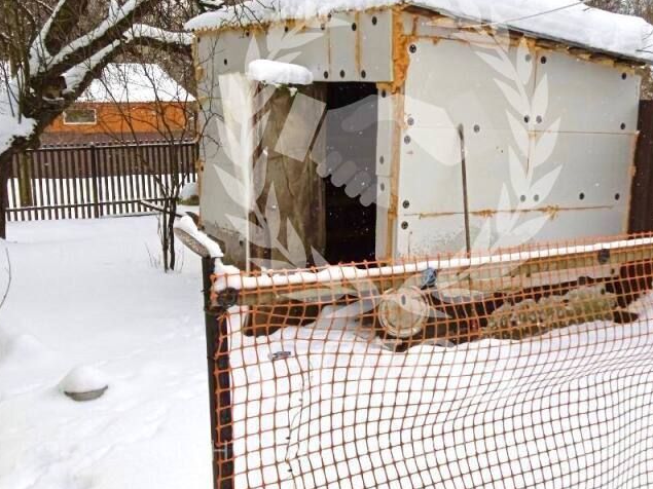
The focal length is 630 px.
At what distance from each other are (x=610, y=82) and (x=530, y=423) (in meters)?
3.60

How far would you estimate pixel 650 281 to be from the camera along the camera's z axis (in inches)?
246

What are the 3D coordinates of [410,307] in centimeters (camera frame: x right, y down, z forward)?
(66, 48, 488)

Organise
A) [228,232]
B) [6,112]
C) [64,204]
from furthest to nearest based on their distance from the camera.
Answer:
[64,204]
[6,112]
[228,232]

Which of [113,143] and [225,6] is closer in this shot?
[225,6]

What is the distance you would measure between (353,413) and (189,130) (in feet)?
18.4

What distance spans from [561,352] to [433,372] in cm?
114

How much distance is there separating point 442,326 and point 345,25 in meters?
2.67

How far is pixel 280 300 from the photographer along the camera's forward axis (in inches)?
78.5

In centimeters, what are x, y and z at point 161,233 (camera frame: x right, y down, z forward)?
(-213, -16, 851)

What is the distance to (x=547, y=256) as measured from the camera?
2.15 metres

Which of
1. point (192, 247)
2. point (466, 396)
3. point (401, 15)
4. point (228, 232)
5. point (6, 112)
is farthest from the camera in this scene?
point (6, 112)

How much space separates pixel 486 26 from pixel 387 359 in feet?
8.81

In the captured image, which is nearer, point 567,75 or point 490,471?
point 490,471

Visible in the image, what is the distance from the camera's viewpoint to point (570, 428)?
3.32 metres

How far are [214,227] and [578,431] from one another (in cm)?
461

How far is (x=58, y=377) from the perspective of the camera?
503 cm

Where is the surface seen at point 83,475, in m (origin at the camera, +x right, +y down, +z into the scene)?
(-1.31, 1.25, 3.71)

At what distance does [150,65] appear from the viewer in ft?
30.4

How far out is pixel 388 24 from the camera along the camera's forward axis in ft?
14.8

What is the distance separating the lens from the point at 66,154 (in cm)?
1461

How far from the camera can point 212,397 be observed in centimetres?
193

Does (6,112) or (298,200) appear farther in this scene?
(6,112)
